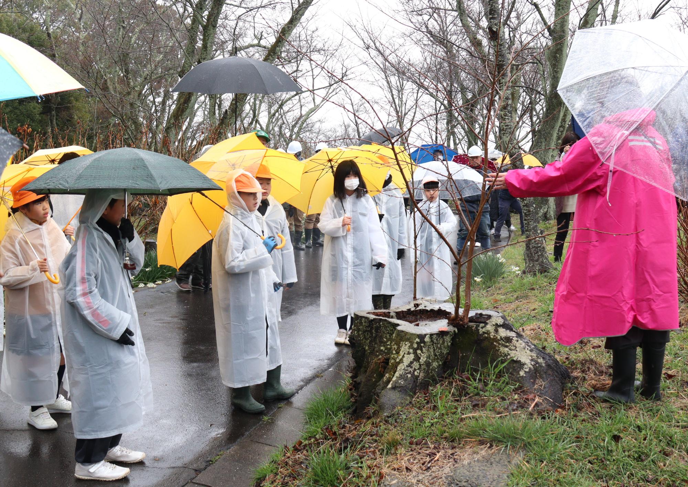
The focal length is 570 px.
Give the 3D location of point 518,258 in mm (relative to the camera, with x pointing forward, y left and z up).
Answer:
(10336, -3165, -278)

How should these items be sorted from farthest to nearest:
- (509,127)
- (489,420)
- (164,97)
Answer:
(164,97), (509,127), (489,420)

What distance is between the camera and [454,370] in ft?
12.5

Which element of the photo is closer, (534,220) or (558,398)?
(558,398)

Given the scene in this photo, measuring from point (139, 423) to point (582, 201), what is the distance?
120 inches

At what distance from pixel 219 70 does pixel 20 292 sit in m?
3.75

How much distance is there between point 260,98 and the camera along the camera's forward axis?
24.4 meters

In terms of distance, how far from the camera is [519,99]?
22.8m

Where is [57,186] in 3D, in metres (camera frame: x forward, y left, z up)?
(2.97, 1.49, 0.30)

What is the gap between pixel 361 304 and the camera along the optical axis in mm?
5977

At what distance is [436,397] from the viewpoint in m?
3.57

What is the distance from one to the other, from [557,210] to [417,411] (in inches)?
267

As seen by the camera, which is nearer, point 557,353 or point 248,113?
point 557,353

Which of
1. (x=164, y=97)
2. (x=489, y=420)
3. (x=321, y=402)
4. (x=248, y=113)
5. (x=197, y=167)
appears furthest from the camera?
(x=248, y=113)

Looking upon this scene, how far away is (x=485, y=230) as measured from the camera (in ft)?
39.2

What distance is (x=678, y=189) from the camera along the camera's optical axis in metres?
3.14

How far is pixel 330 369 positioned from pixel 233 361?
4.49 feet

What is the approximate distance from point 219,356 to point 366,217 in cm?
237

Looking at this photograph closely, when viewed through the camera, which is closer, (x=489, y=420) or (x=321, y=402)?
(x=489, y=420)

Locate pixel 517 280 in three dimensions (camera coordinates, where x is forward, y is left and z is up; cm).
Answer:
(777, -236, -50)

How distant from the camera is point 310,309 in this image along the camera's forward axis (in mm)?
7840

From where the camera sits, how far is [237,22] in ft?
42.6

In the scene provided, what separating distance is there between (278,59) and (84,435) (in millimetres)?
11394
